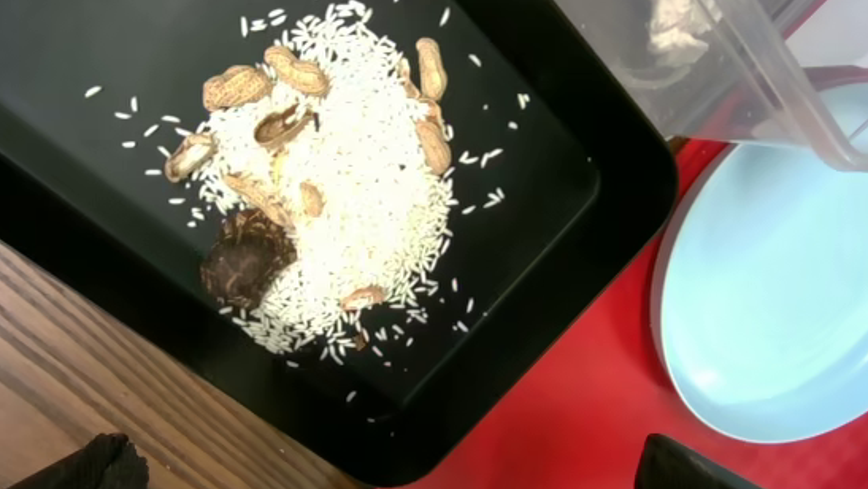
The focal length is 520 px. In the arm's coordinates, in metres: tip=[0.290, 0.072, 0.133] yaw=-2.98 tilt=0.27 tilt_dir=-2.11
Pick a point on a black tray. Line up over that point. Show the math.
Black tray: pixel (27, 88)
Spot straight below the gripper: (335, 278)
Error right in the image: about -0.114 m
Error up in the image: about 0.077 m
Image right, in the arm's axes = (cos(yaw), sin(yaw)) = (cos(-2.98), sin(-2.98)) = (-0.987, -0.161)
Image up, in the arm's axes = (-sin(yaw), cos(yaw)) = (0.161, -0.987)
Move = error right * image right + error up * image up = -0.114 * (-0.987, -0.161) + 0.077 * (0.161, -0.987) = (0.125, -0.058) m
Target = tip + move = (0.290, 0.072) + (0.125, -0.058) = (0.415, 0.014) m
Distance to move = sqrt(0.125^2 + (-0.058)^2) = 0.138 m
Lined up before moving (within 0.02 m)? 0.138 >= 0.02, so no
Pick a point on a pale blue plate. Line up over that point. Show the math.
Pale blue plate: pixel (803, 294)
Spot straight below the gripper: (335, 278)
Error right in the image: about 0.255 m
Error up in the image: about -0.020 m
Image right, in the arm's axes = (cos(yaw), sin(yaw)) = (cos(-2.98), sin(-2.98)) = (-0.987, -0.161)
Image up, in the arm's axes = (-sin(yaw), cos(yaw)) = (0.161, -0.987)
Move = error right * image right + error up * image up = 0.255 * (-0.987, -0.161) + (-0.020) * (0.161, -0.987) = (-0.255, -0.021) m
Target = tip + move = (0.290, 0.072) + (-0.255, -0.021) = (0.035, 0.051) m
Distance to move = sqrt((-0.255)^2 + (-0.021)^2) = 0.256 m
Lined up before moving (within 0.02 m)? 0.256 >= 0.02, so no
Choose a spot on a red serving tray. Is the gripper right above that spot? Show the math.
Red serving tray: pixel (565, 470)
Spot straight below the gripper: (335, 278)
Error right in the image: about 0.126 m
Error up in the image: about -0.118 m
Image right, in the arm's axes = (cos(yaw), sin(yaw)) = (cos(-2.98), sin(-2.98)) = (-0.987, -0.161)
Image up, in the arm's axes = (-sin(yaw), cos(yaw)) = (0.161, -0.987)
Move = error right * image right + error up * image up = 0.126 * (-0.987, -0.161) + (-0.118) * (0.161, -0.987) = (-0.143, 0.096) m
Target = tip + move = (0.290, 0.072) + (-0.143, 0.096) = (0.147, 0.168) m
Distance to move = sqrt((-0.143)^2 + 0.096^2) = 0.172 m
Lined up (within 0.02 m)? 0.172 >= 0.02, so no
